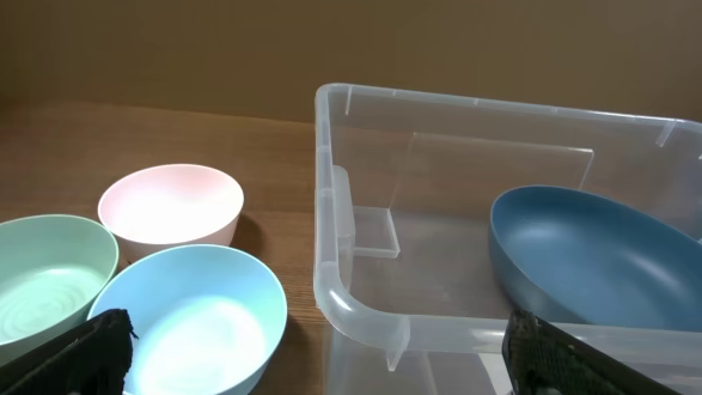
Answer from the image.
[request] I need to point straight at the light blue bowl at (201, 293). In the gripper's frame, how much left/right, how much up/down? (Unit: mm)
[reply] You'd move 91 mm left and 129 mm down.
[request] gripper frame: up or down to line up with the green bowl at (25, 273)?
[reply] The gripper should go down.
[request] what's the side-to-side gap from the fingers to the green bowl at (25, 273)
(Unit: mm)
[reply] Just about 228 mm left.
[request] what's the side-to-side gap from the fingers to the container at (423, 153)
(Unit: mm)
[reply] Just about 104 mm right.
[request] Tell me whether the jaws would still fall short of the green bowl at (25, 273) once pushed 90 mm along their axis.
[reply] Yes.
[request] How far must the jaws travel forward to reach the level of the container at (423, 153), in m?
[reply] 0.299 m or so.
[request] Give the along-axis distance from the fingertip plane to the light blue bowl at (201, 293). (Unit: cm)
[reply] 16.2 cm in the pointing direction.
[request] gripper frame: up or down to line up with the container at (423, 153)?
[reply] It's down in the gripper's frame.
